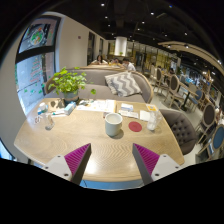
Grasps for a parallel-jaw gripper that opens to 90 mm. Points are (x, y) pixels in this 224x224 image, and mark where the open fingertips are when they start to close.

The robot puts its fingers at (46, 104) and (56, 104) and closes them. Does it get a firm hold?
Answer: No

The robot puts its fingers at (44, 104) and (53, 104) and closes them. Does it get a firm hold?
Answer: No

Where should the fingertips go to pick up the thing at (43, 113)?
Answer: [[38, 109], [48, 109]]

